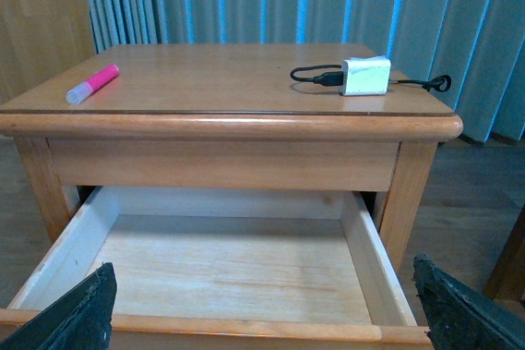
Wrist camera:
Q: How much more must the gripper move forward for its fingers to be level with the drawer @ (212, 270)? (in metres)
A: About 0.268 m.
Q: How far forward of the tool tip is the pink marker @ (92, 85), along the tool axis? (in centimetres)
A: Looks like 35.2 cm.
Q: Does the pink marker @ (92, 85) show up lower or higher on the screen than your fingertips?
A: In the picture, the pink marker @ (92, 85) appears higher than the fingertips.
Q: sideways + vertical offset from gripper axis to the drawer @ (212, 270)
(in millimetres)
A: To line the gripper up with the drawer @ (212, 270) in its own frame, it should move 31 mm to the left and 244 mm down.
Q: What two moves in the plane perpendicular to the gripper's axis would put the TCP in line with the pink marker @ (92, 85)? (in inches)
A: Shift 6.7 in to the left and 1.5 in down.
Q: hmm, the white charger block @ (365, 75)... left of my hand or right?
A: Right!
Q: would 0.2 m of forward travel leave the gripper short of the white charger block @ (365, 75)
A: yes
